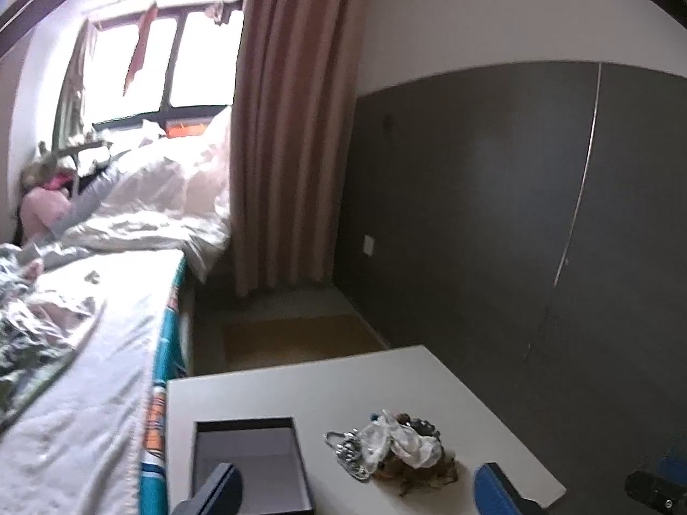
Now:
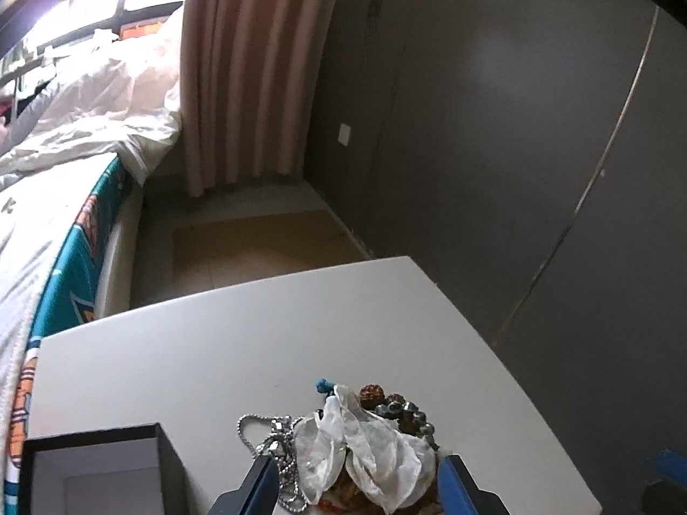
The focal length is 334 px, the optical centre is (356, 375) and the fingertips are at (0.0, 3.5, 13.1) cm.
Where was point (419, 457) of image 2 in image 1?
[431, 444]
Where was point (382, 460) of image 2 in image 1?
[411, 443]
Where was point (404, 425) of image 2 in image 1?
[422, 432]
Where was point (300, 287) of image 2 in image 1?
[340, 367]
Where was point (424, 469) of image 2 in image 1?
[434, 450]
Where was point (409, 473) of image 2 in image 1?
[425, 450]
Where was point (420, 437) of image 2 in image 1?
[431, 436]
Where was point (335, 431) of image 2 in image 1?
[385, 429]
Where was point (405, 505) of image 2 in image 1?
[423, 466]
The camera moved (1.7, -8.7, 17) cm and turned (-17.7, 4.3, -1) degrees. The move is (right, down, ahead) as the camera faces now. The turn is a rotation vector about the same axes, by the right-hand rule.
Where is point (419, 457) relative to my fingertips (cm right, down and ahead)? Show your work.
Same point in image 1: (431, 444)
Lens distortion: small
Without the rotation = (431, 444) rotated by (17.7, -4.3, 1) degrees = (404, 341)
Disparity in y = 341 − 457 = -116 px
Pixels from centre = 341 − 375 = -34 px
Depth = (focal length × move down − pixels from centre × move ahead) ÷ disparity = (334 × (-8.7) − (-34) × 17) ÷ (-116) = (-2905.8 − (-578)) ÷ (-116) = -2327.8 ÷ (-116) = 20.1 cm
Right of the camera ≈ 4.0 cm
Down from the camera ≈ 5.1 cm
Offset = (right, down, depth) − fingertips = (4.0, 5.1, 20.1) − (0.0, 3.5, 13.1) = (4.0, 1.6, 7.0) cm
Between the fingers? no
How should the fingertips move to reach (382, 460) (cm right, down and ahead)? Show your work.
Same point in image 1: (411, 443)
Lens distortion: small
Without the rotation = (411, 443) rotated by (17.7, -4.3, 1) degrees = (384, 339)
Disparity in y = 339 − 460 = -121 px
Pixels from centre = 339 − 375 = -36 px
Depth = (focal length × move down − pixels from centre × move ahead) ÷ disparity = (334 × (-8.7) − (-36) × 17) ÷ (-121) = (-2905.8 − (-612)) ÷ (-121) = -2293.8 ÷ (-121) = 19.0 cm
Right of the camera ≈ 1.5 cm
Down from the camera ≈ 5.0 cm
Offset = (right, down, depth) − fingertips = (1.5, 5.0, 19.0) − (0.0, 3.5, 13.1) = (1.5, 1.5, 5.9) cm
Between the fingers? no
